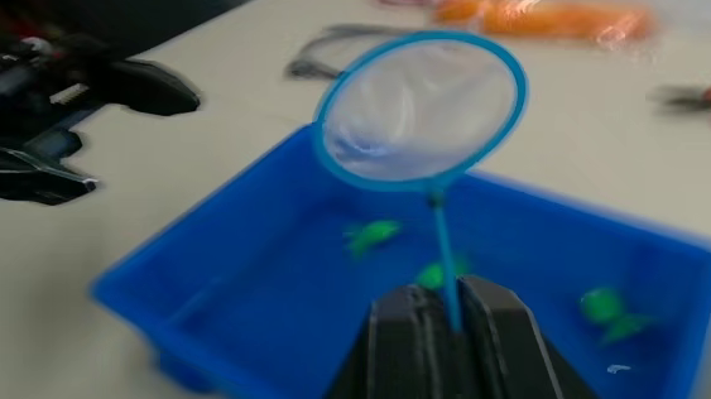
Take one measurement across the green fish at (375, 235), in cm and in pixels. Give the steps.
True size ~ 4.2 cm
Edges: (347, 246), (400, 226)
Size in the image = sqrt((400 - 347)**2 + (246 - 226)**2) = 57 px
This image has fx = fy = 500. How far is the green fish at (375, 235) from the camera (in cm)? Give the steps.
Distance from the camera = focal length * true size / size in the image = 500 * 4.2 / 57 = 36.8 cm
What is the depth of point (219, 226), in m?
0.331
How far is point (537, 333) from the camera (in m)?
0.070
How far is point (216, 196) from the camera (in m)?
0.327
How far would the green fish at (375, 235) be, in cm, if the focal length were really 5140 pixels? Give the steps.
Distance from the camera = focal length * true size / size in the image = 5140 * 4.2 / 57 = 378.7 cm
